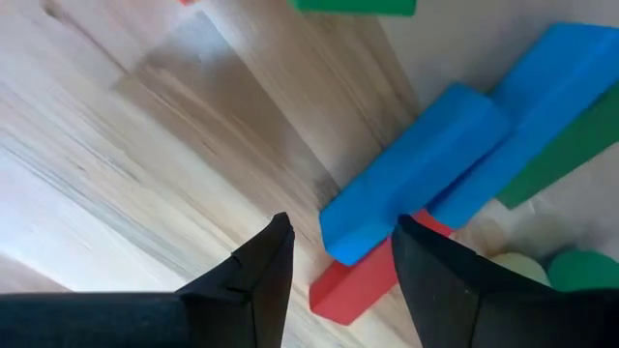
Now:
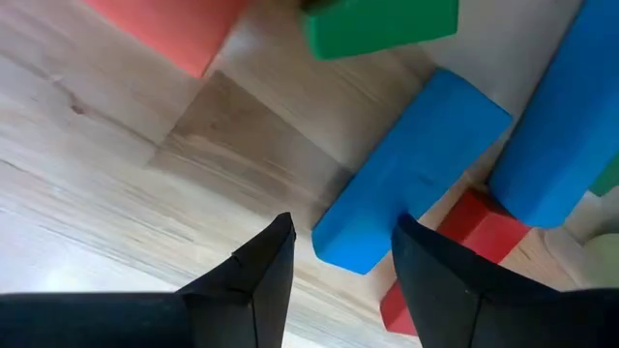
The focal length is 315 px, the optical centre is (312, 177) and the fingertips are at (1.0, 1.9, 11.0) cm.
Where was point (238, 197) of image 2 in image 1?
[196, 145]
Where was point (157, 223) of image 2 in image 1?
[105, 153]
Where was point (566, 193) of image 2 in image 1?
[476, 197]
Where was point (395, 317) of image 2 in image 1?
[320, 299]
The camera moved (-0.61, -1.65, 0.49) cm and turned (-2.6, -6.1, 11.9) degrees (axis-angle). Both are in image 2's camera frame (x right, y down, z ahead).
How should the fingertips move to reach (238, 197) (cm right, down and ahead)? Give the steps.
In image 1: (196, 145)
Lens distortion: small
Corrected for the turn = (196, 145) rotated by (2.6, 6.1, -11.9) degrees = (227, 152)
Disparity in y = 152 - 197 = -45 px
Pixels from centre = 152 - 177 = -25 px
Depth = (focal length * move down - pixels from centre * move ahead) / disparity = (315 * (-1.65) - (-25) * 0.49) / (-45) = (-519.75 - (-12.25)) / (-45) = -507.5 / (-45) = 11.3 cm
Right of the camera = (x - centre x) * depth / focal length = (238 - 312) * 11.3 / 315 = -2.7 cm
Down from the camera = (y - centre y) * depth / focal length = (197 - 177) * 11.3 / 315 = 0.7 cm
Offset = (right, down, depth) - fingertips = (-2.7, 0.7, 11.3) - (1.0, 1.9, 11.0) = (-3.7, -1.2, 0.3) cm
Is that point where the fingertips would close? maybe
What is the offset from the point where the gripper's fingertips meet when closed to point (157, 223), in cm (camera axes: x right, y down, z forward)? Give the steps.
In image 1: (105, 153)
Lens distortion: small
Corrected for the turn = (105, 153) rotated by (2.6, 6.1, -11.9) degrees = (148, 178)
Disparity in y = 178 - 223 = -45 px
Pixels from centre = 178 - 177 = 1 px
Depth = (focal length * move down - pixels from centre * move ahead) / disparity = (315 * (-1.65) - 1 * 0.49) / (-45) = (-519.75 - 0.49) / (-45) = -520.24 / (-45) = 11.6 cm
Right of the camera = (x - centre x) * depth / focal length = (157 - 312) * 11.6 / 315 = -5.7 cm
Down from the camera = (y - centre y) * depth / focal length = (223 - 177) * 11.6 / 315 = 1.7 cm
Offset = (right, down, depth) - fingertips = (-5.7, 1.7, 11.6) - (1.0, 1.9, 11.0) = (-6.7, -0.2, 0.6) cm
Is that point where the fingertips would close? no
